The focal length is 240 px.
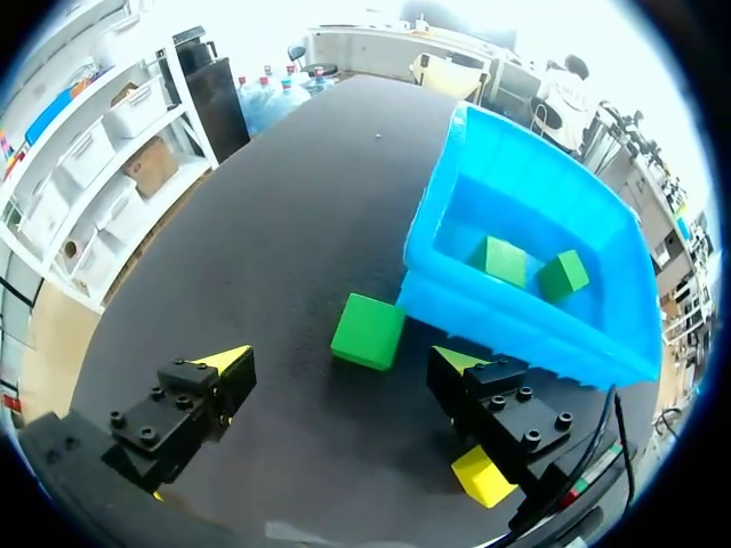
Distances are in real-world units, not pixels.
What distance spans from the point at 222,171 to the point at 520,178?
29.1 centimetres

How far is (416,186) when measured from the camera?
0.197m

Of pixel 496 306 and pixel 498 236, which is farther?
pixel 498 236

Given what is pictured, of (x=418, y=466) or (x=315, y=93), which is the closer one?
(x=418, y=466)

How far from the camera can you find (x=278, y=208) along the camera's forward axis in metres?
0.185

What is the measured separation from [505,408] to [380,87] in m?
0.439

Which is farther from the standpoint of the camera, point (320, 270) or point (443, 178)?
point (320, 270)

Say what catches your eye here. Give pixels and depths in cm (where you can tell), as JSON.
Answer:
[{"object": "green cube", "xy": [368, 331], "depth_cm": 10.9}, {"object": "yellow cube", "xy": [482, 475]}]

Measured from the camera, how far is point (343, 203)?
18.7cm

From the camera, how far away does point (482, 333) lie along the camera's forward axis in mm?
106

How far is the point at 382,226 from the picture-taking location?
176 mm

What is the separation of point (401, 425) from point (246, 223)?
0.179m

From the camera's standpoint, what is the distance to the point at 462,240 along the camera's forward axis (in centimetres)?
16.3

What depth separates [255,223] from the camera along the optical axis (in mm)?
178

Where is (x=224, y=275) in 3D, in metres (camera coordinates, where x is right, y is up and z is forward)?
(-0.089, -0.007, 0.156)

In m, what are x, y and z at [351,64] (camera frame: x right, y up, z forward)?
(0.013, 2.315, 2.048)

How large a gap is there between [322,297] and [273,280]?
35 millimetres

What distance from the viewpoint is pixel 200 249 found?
6.58 inches
